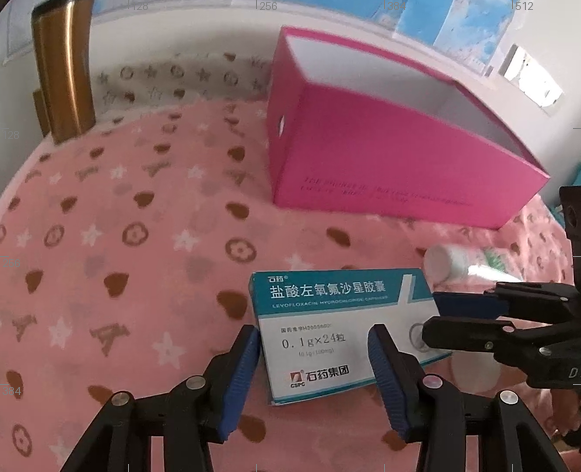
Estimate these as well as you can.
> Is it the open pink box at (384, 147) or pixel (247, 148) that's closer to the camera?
open pink box at (384, 147)
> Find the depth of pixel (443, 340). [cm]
11.9
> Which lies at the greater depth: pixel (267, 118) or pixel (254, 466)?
pixel (267, 118)
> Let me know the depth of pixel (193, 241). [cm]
17.7
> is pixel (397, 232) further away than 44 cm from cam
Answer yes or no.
No
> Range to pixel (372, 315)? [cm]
13.4
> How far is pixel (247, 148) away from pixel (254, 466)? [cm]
25.9
